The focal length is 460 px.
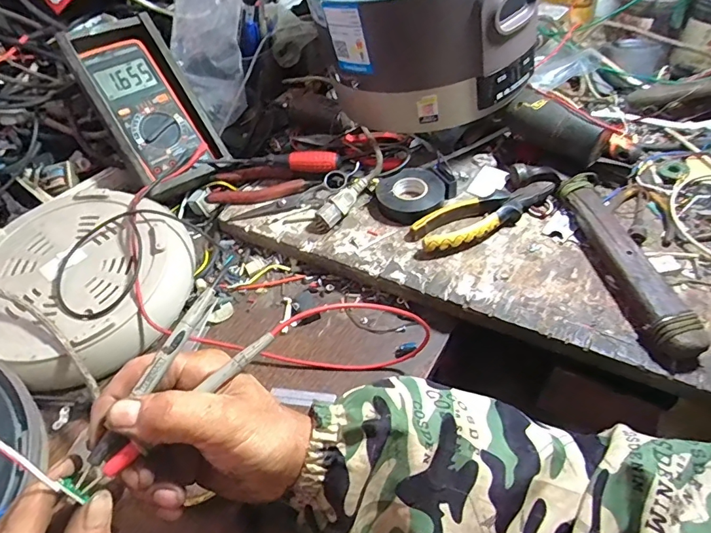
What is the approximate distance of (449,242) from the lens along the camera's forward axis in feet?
1.44

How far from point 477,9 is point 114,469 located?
0.44 meters

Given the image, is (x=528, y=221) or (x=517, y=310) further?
(x=528, y=221)

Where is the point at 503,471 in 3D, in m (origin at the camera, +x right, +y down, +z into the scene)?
(0.100, 0.138, 0.308)

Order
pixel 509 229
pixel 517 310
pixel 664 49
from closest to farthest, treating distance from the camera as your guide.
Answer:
pixel 517 310 → pixel 509 229 → pixel 664 49

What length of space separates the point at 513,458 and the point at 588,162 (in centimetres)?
33.7

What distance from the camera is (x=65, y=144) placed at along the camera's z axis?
0.57 meters

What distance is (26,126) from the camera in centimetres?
57.0

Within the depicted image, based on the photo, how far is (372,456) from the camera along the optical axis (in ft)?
0.90

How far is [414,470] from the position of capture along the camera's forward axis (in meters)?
0.28

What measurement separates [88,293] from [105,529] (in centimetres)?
25.5

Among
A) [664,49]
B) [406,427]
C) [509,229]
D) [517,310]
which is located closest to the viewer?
[406,427]

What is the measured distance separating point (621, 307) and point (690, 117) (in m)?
0.32

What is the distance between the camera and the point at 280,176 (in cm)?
54.7

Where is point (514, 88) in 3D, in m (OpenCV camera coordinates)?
(0.171, -0.192, 0.490)

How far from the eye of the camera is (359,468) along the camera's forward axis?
27.0 centimetres

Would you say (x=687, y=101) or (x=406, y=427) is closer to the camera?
(x=406, y=427)

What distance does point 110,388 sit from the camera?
0.833 ft

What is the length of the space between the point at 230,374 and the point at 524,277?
0.932 ft

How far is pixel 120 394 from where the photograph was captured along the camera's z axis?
0.834 feet

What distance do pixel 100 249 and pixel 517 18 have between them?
46.7cm

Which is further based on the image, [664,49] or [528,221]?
[664,49]

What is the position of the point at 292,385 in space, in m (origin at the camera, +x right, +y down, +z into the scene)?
(-0.056, 0.106, 0.406)
